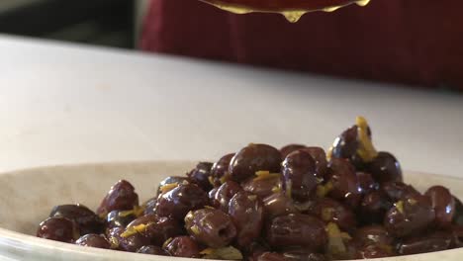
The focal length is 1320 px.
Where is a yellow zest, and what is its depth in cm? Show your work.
Location: (364, 140)
Endpoints: (359, 116), (369, 161)
Span in the image = sqrt((369 - 359)^2 + (161 - 116)^2) = 46 px
True span: about 1.9 cm
Depth = focal length * true span / span in the image = 1320 * 1.9 / 46 = 54.5 cm
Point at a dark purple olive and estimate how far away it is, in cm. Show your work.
Location: (297, 231)
Endpoints: (267, 230), (325, 233)
Span in the image = sqrt((325 - 267)^2 + (233 - 230)^2) = 58 px
True span: about 2.1 cm
Depth = focal length * true span / span in the image = 1320 * 2.1 / 58 = 47.8 cm
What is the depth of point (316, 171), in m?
0.51
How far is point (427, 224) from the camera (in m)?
0.51
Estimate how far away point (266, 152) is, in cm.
51.5
